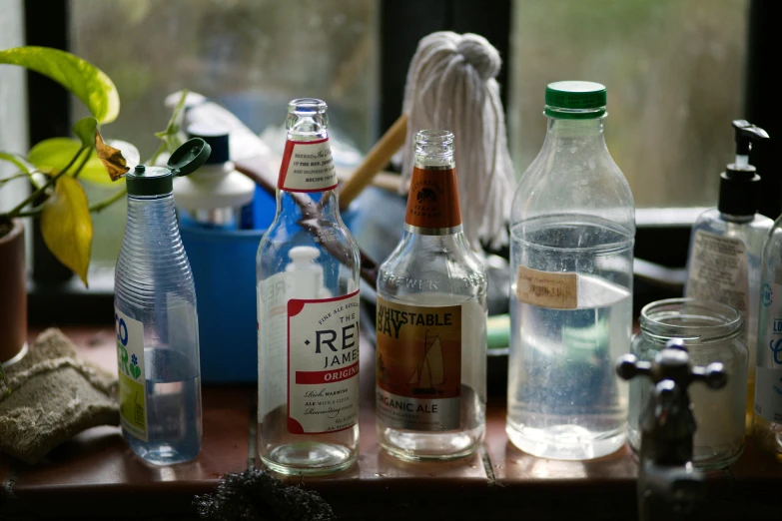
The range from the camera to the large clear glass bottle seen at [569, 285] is one hundred three centimetres.
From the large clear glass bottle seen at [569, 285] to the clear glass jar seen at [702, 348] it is ten centimetres.
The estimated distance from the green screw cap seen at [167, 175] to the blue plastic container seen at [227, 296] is sixteen centimetres.
